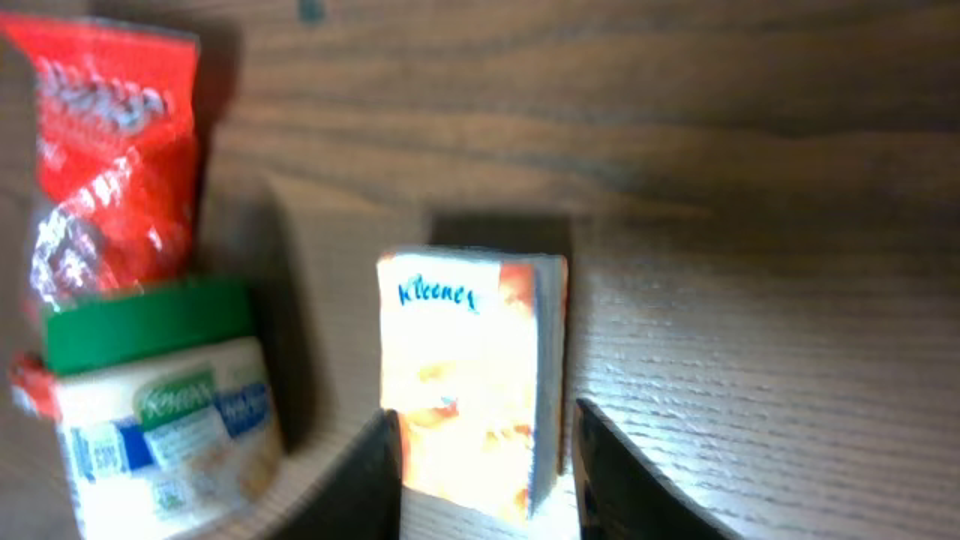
[INFO] the green Knorr lid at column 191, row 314 fingertip range (cm): 12.5
[INFO] claw alignment to the small orange-and-white tissue pack (cm; count right and down as positive): [-0.1, -1.0]
[INFO] side shift to align with the red snack bag at column 114, row 69 (cm; use signs: + is right): -14.8
[INFO] end effector to the red snack bag at column 114, row 69 axial (cm): 14.0
[INFO] remaining stroke from fingertips to the small orange-and-white tissue pack (cm): 4.1
